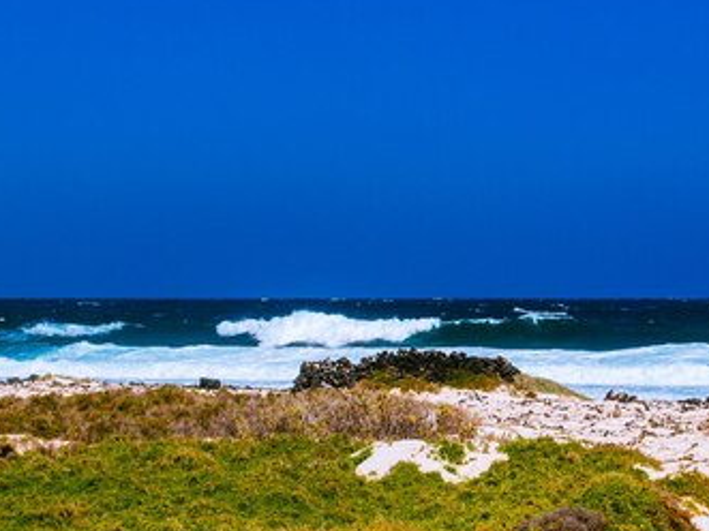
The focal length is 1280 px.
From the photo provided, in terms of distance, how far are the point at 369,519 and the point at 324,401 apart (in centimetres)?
676

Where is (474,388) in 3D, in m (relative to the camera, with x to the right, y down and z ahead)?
(3.38, 3.47, 35.76)

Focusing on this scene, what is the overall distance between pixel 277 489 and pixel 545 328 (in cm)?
6175

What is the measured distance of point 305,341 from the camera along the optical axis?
257 feet

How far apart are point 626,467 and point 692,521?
247cm

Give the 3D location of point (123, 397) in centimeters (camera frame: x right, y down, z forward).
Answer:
(-461, 263, 2549)

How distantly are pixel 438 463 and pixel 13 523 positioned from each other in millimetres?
6409

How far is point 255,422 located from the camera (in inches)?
899

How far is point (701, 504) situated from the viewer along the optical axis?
1779cm

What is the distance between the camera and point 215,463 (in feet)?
62.0

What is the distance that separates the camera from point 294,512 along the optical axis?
16.8 meters

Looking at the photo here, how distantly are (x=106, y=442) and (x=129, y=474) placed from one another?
8.83 feet

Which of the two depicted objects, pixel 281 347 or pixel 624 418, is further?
pixel 281 347

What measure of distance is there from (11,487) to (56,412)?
24.1 ft

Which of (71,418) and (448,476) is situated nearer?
(448,476)

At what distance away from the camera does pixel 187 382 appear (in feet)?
176

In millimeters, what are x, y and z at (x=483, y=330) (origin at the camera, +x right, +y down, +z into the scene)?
(7812, 3978, 77307)

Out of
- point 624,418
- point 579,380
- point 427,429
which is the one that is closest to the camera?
point 427,429

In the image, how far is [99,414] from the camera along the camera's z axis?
80.3 feet

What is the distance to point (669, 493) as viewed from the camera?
17.6 meters

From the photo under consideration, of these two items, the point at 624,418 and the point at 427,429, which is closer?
the point at 427,429

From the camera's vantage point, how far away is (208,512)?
16.6m

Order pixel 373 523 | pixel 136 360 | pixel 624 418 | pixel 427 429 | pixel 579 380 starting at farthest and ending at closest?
pixel 136 360, pixel 579 380, pixel 624 418, pixel 427 429, pixel 373 523
